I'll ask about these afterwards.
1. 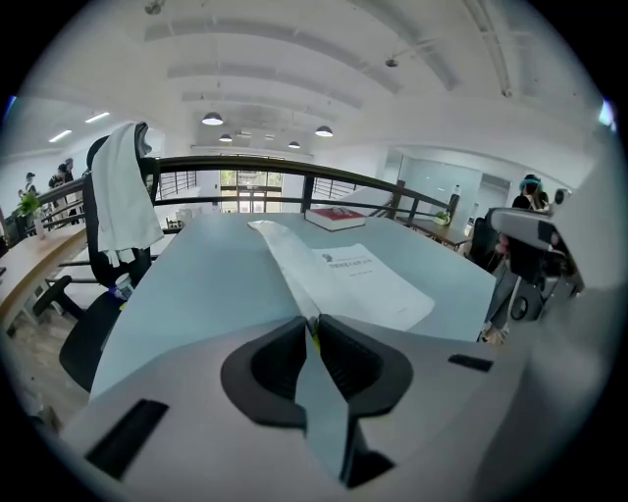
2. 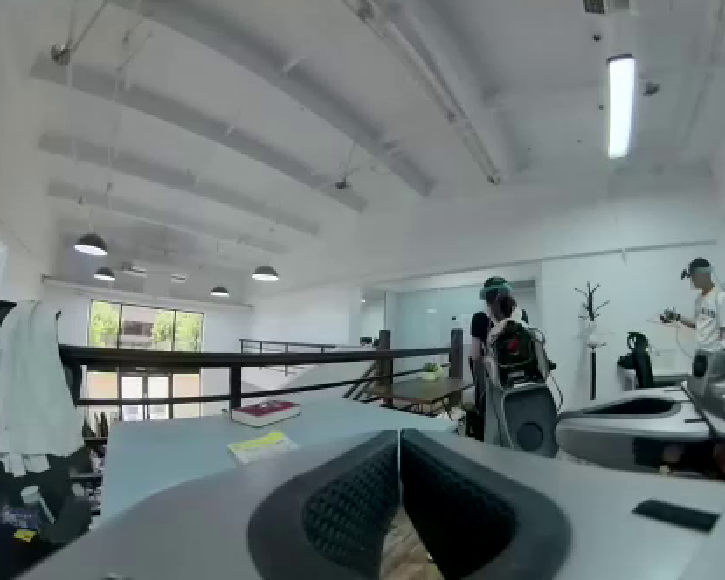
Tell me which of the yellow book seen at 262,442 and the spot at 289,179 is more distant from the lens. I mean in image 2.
the spot at 289,179
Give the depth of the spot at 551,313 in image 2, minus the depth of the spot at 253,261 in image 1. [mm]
2550 millimetres
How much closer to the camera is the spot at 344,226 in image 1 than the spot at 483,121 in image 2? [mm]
1899 millimetres
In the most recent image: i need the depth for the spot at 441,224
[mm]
approx. 4297 millimetres
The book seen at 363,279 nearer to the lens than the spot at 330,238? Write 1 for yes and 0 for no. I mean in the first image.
1
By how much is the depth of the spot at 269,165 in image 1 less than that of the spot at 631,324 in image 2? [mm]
1382 millimetres
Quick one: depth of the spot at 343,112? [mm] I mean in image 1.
approx. 4007 millimetres
